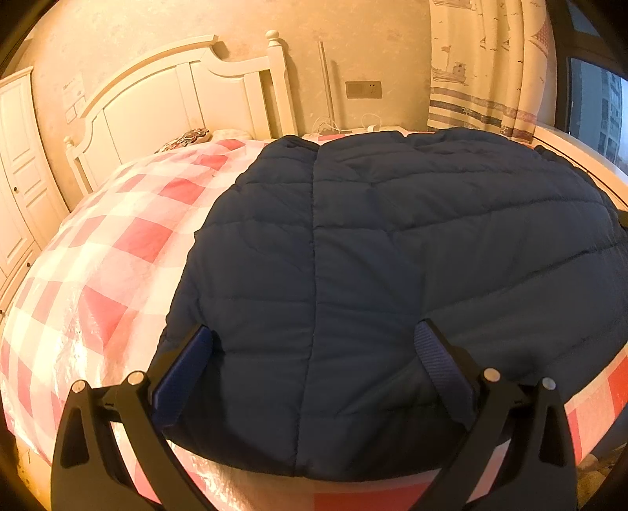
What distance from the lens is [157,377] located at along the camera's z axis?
6.3cm

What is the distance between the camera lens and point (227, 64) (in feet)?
2.575

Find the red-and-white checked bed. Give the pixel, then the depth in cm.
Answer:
(118, 244), 20.2 cm

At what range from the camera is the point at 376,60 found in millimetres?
835

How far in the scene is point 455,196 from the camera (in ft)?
0.448

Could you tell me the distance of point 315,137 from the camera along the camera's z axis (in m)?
0.991

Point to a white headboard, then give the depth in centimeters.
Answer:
(188,102), 88.8 centimeters

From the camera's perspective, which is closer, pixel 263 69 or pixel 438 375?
pixel 438 375

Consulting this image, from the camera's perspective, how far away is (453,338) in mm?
102

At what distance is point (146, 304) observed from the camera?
0.177m

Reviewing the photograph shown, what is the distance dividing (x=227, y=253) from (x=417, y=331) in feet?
0.357

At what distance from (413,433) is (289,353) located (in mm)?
65

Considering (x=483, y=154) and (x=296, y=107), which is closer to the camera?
(x=483, y=154)

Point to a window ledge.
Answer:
(581, 153)

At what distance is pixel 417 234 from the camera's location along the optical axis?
0.434ft

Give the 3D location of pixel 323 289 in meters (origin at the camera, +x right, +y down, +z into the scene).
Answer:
(0.005, 0.015, 0.117)

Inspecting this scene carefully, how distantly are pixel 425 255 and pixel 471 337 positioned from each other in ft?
0.171

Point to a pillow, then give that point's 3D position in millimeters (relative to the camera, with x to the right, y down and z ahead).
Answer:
[192, 136], at (-483, -491, 804)

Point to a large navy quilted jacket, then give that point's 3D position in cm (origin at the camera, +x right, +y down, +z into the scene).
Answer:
[393, 256], at (4.3, -0.1, 12.6)

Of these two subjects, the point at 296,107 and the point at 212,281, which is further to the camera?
the point at 296,107

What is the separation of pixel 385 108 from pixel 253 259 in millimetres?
1209

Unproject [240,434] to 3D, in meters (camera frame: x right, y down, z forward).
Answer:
(-0.030, 0.073, 0.078)
